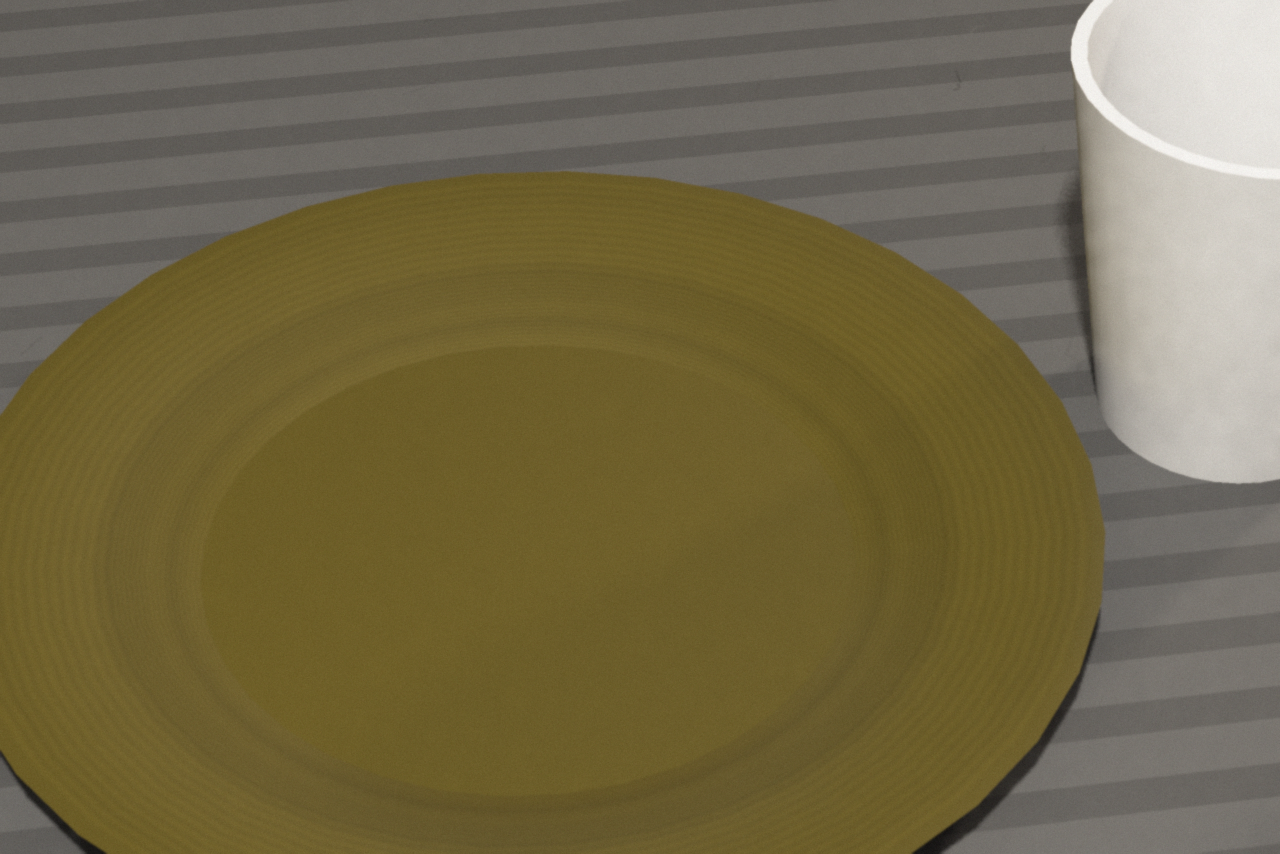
**In three-dimensional space, how far apart are point (479, 350) and the plate located at (537, 536)?
a: 10 cm
b: 17 cm
c: 6 cm
d: 3 cm**
c: 6 cm

**In three-dimensional space, how far apart are point (784, 625) and point (910, 736)?
a: 2 cm
b: 4 cm**
b: 4 cm

**In three-dimensional space, how far apart are point (372, 598) and point (511, 217)?
a: 11 cm
b: 22 cm**
a: 11 cm

